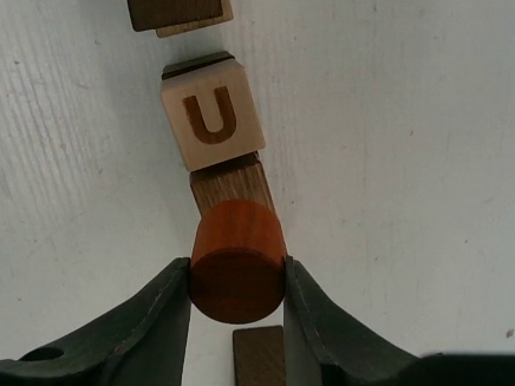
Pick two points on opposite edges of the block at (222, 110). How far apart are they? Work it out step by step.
Real span ≈ 2.9 cm
Edge pixels: (172, 127), (253, 101)
Span in pixels = √((253 - 172)² + (127 - 101)²) = 85 px
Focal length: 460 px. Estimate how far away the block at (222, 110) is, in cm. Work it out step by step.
Distance from the camera = focal length · real span / span in pixels = 460 · 2.9 / 85 = 15.7 cm
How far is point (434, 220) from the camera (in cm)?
25.9
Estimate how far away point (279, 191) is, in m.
0.237
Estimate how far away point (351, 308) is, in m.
0.274
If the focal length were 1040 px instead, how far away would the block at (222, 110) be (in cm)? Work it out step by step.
Distance from the camera = focal length · real span / span in pixels = 1040 · 2.9 / 85 = 35.5 cm
